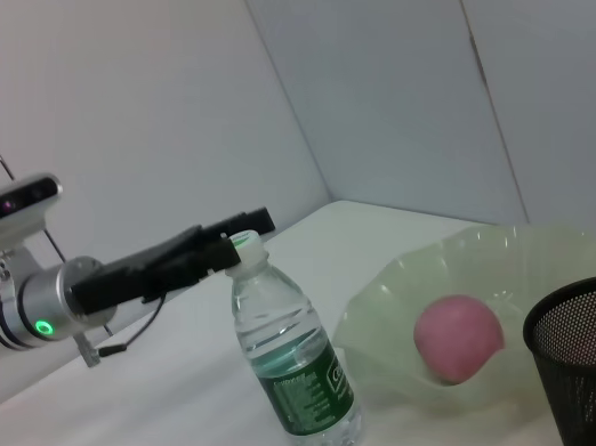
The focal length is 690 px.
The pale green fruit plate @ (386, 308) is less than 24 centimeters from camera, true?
No

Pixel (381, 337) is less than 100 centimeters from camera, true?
Yes

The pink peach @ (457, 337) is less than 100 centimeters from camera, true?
Yes

